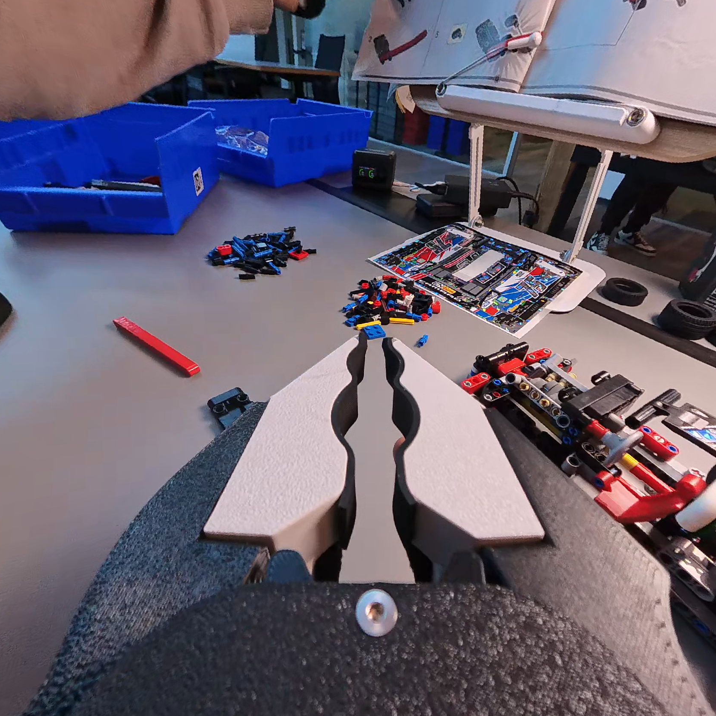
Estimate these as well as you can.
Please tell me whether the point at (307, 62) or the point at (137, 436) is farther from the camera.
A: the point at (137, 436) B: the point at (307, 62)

B

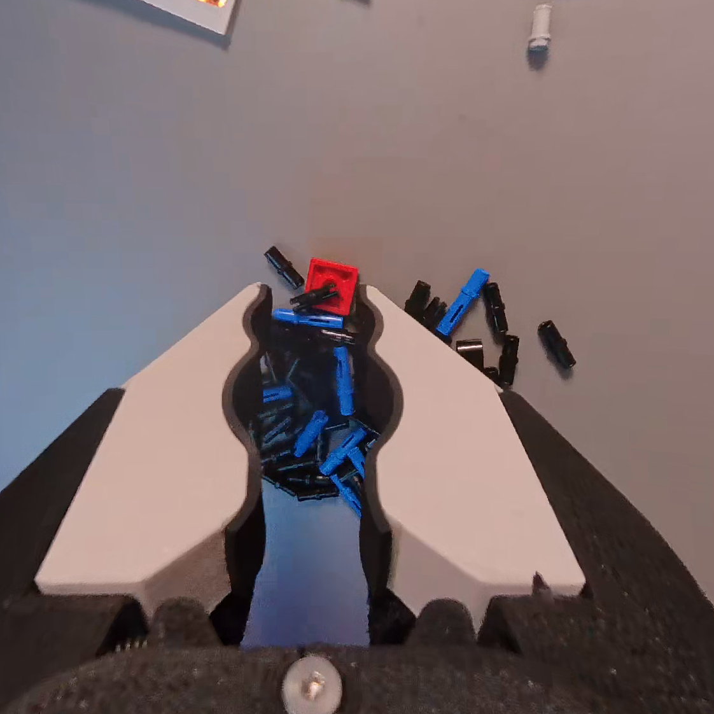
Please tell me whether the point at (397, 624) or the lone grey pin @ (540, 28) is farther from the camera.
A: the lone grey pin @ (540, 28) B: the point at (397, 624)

B

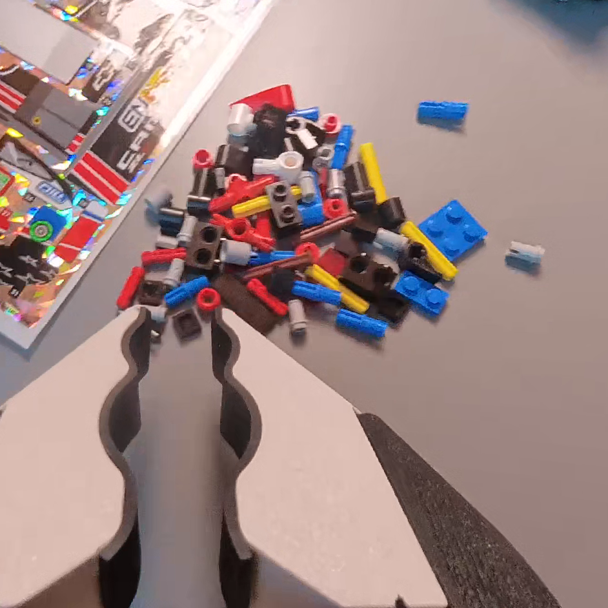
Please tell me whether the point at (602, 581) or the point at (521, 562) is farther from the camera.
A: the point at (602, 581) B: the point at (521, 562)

A

